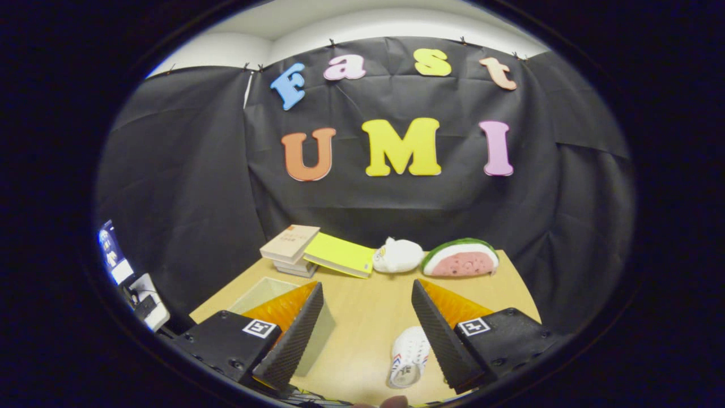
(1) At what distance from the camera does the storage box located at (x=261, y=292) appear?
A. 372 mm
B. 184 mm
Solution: A
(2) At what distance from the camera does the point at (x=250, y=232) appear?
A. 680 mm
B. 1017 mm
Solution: B
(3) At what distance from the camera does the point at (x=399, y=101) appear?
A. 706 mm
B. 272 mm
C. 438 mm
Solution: A
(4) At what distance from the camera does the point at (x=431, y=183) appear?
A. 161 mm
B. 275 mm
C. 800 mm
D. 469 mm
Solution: C
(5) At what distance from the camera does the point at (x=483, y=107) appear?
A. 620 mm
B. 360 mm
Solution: A
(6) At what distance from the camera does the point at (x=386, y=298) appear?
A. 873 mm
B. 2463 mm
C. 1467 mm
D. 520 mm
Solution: D
